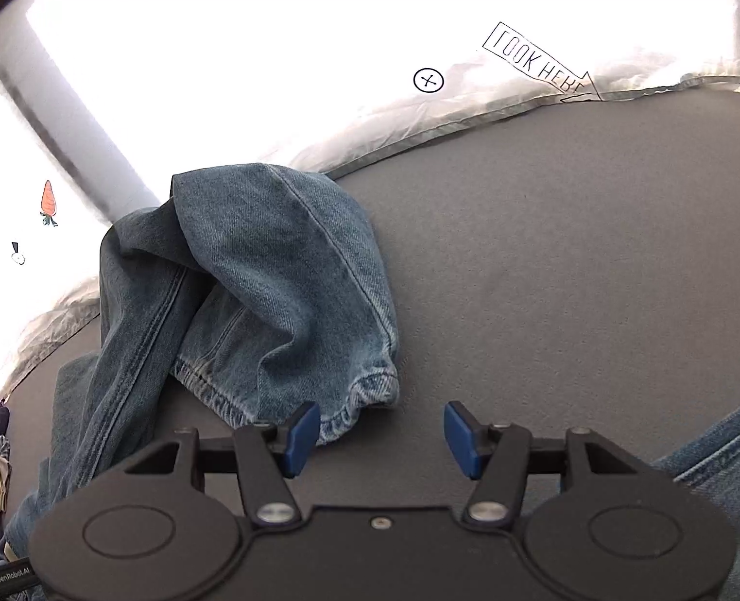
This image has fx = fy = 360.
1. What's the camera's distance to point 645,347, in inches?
5.7 inches.
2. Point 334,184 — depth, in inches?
10.1 inches.
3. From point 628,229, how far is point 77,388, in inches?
18.0 inches.
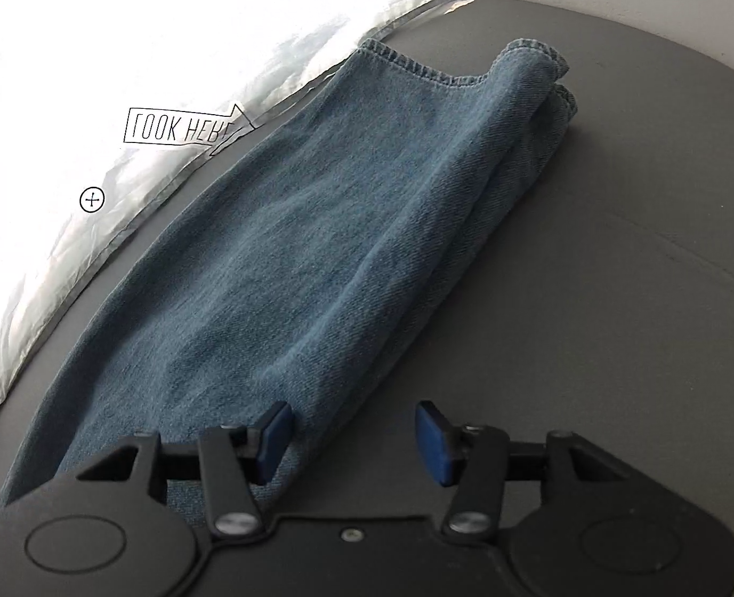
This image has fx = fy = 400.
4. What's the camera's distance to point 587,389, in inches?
5.5 inches.
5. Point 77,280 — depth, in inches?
14.0 inches.
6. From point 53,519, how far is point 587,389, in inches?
6.8 inches.
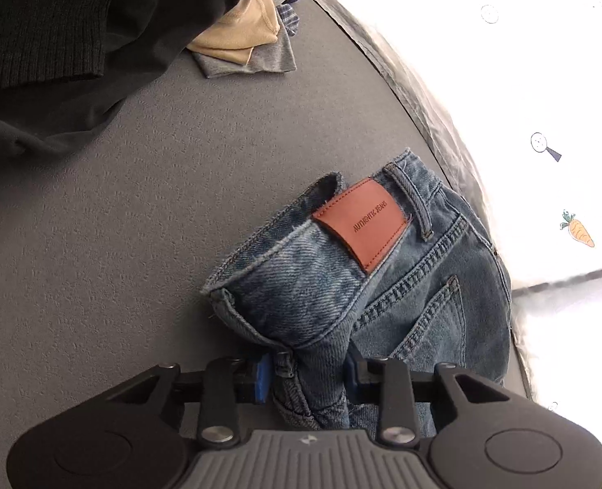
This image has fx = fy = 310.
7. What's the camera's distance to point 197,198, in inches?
6.8 inches.
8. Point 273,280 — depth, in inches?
4.6 inches.
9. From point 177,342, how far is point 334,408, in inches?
3.3 inches.
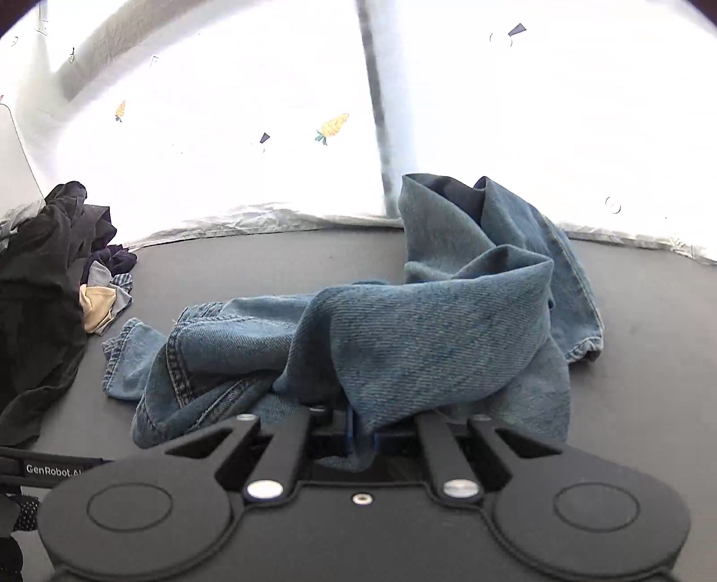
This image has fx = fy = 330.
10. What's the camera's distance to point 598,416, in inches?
9.6 inches.
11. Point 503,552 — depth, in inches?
1.5 inches.
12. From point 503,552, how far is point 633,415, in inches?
12.2 inches.
